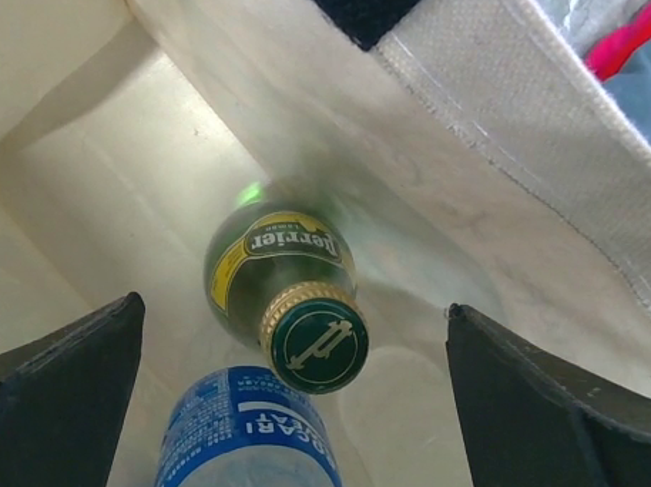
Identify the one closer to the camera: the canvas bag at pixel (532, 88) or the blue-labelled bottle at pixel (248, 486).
canvas bag
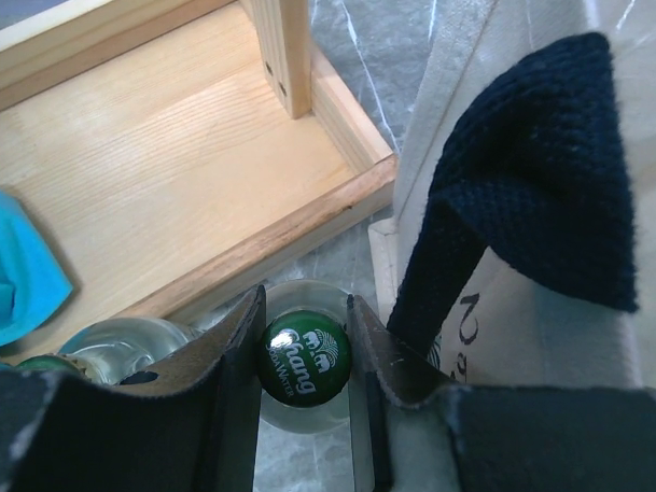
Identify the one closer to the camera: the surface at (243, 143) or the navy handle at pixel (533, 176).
navy handle at pixel (533, 176)
